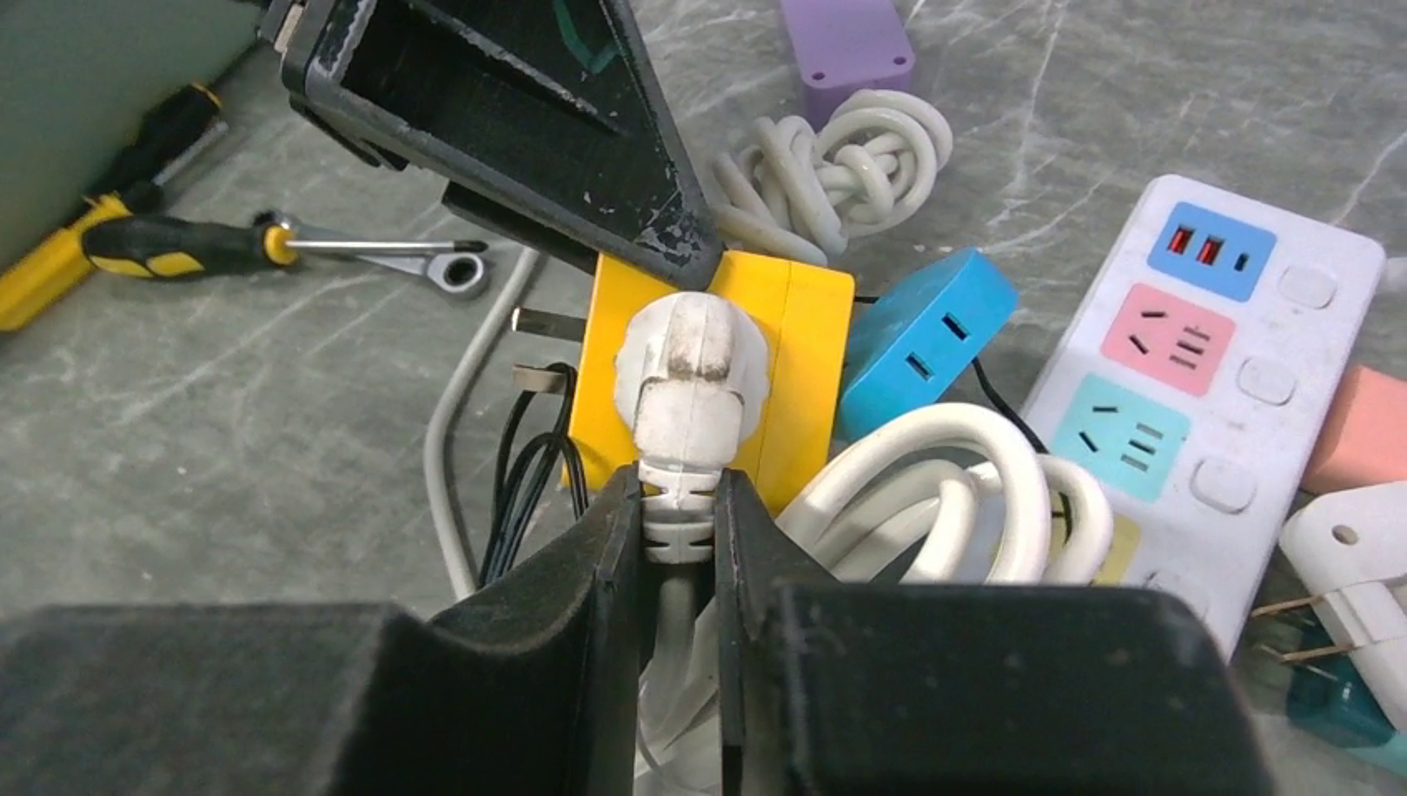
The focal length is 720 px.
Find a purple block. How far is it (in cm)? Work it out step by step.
Location: (847, 35)
Opposite edges: (798, 63), (904, 36)
Span in pixels = √((904 − 798)² + (63 − 36)²) = 109 px
True span ≈ 5.3 cm
Depth = focal length × true span ÷ span in pixels = 720 × 5.3 ÷ 109 = 35.0 cm
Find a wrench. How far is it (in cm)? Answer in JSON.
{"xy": [417, 264], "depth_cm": 33.4}
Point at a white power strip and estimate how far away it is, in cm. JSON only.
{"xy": [1212, 365], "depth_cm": 23.2}
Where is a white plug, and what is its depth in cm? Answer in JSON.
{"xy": [687, 373], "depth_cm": 13.2}
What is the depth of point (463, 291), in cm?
31.8
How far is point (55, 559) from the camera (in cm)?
29.1
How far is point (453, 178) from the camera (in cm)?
14.3
